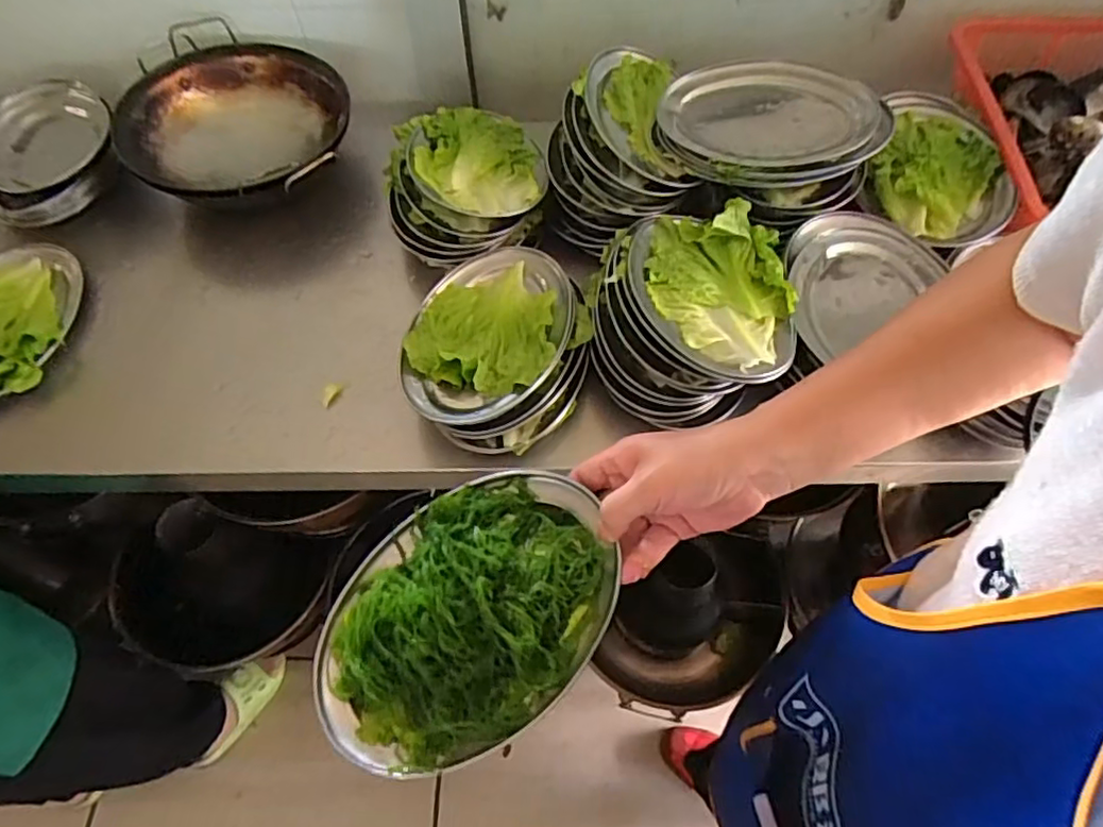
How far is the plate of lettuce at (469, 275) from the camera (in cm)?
64.0
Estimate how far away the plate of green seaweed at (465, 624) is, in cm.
41.9
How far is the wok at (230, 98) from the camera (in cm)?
78.3
